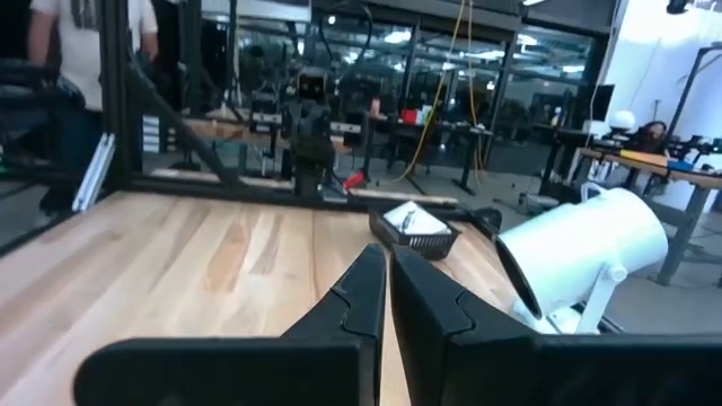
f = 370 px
Q1. I want to know how far the surface at [599, 268] is from the camera. Use centimeters.
A1. About 38.3 centimeters from the camera.

Q2. How far does the camera sit from the surface at [687, 164], in centimeters?
A2. The depth is 295.1 centimeters.

Q3. What's the depth of the surface at [98, 291] in this frame, in centimeters?
A3. Somewhere near 39.9 centimeters.

Q4. I need to know which of the surface at [501, 349] and the surface at [642, 138] is farther from the camera.
A4. Farther: the surface at [642, 138]

Q5. How long would a straight line from the surface at [642, 138] to the surface at [98, 291] be, in centimeters?
A5. 398.5 centimeters or so.

Q6. Quick one: depth of the surface at [600, 298], in centimeters?
A6. Somewhere near 38.8 centimeters.

